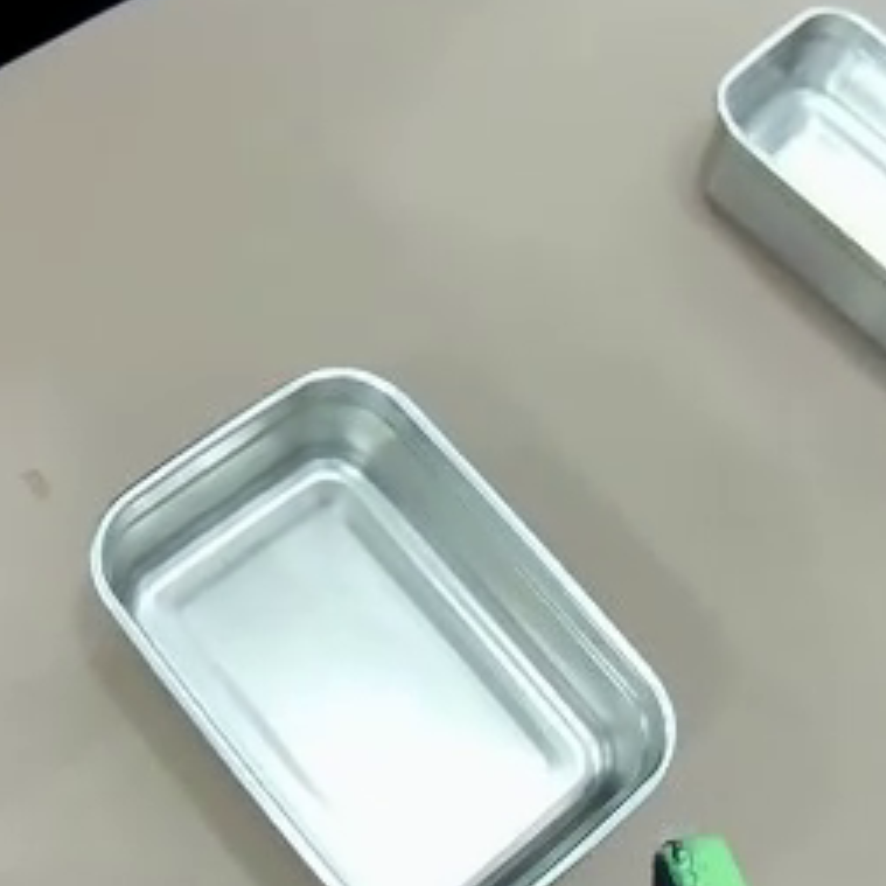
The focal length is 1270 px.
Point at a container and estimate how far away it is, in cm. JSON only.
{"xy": [383, 653], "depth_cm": 45.8}
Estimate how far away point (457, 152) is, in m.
0.551
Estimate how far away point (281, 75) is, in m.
0.565
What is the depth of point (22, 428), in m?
0.488
